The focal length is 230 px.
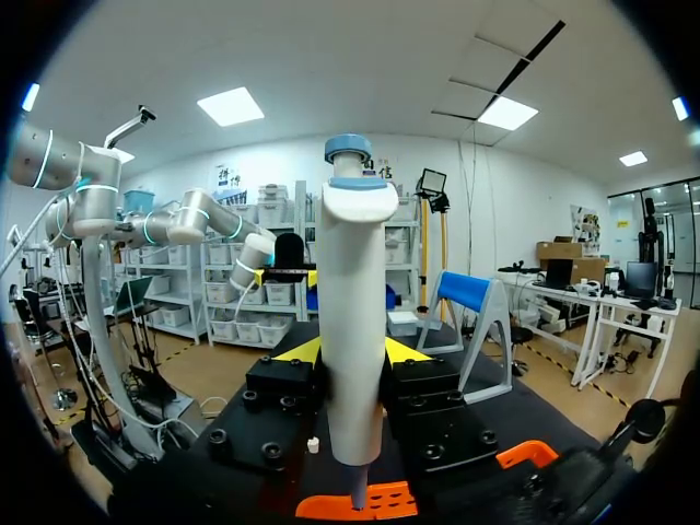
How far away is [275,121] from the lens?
7.535 ft

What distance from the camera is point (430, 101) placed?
6.277 ft

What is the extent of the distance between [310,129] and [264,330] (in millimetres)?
2425

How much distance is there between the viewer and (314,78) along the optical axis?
62.80 inches

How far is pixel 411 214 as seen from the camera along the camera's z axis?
221.4 cm

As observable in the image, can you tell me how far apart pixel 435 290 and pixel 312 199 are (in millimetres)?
2284

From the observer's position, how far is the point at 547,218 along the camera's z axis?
270.8 centimetres

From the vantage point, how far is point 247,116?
202.9cm

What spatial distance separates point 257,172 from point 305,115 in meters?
1.00

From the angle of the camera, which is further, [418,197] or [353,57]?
[418,197]

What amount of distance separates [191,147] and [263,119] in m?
1.32

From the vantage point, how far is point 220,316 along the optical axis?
2409 millimetres

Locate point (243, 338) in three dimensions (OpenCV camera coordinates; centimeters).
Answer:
(-121.3, 89.5, 218.9)

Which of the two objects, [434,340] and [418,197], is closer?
[434,340]

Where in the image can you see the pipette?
(356, 317)

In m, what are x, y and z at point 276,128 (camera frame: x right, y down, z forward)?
(-0.988, -1.601, 2.460)

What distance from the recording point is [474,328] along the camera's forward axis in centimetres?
266.2

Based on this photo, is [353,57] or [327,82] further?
[327,82]
